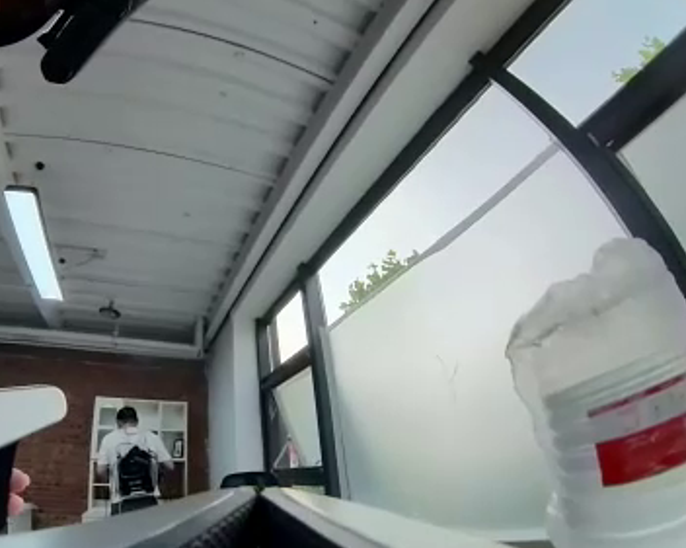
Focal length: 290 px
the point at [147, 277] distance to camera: 2.29 m
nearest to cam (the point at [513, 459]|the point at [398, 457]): the point at [513, 459]
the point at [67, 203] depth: 1.46 m
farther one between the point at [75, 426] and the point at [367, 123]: the point at [75, 426]
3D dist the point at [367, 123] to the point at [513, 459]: 1.53 m
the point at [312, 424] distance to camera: 1.87 m
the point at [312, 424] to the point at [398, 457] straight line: 0.82 m
